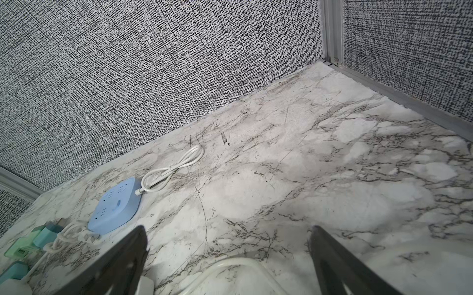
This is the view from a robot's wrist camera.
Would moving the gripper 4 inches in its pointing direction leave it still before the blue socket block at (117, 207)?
yes

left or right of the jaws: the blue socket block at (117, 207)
left

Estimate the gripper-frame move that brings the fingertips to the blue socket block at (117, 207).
left by 9.0 inches, down by 6.6 inches and forward by 7.0 inches

